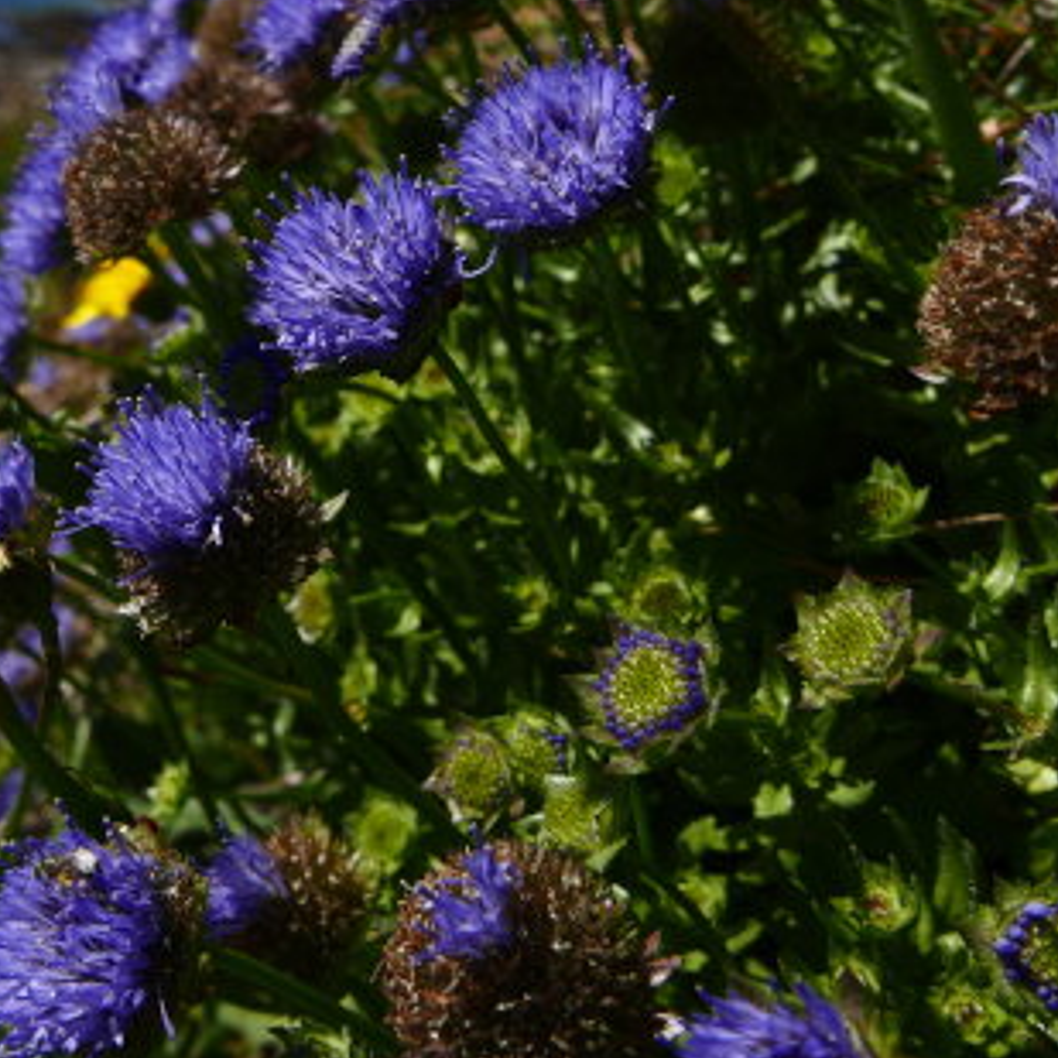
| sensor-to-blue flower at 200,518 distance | 19.2 cm |
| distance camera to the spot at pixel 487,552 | 26.4 cm |
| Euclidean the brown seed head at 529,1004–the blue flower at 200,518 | 5.6 cm |
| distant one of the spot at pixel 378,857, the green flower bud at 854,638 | the spot at pixel 378,857 |
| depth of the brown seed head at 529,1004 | 18.1 cm |
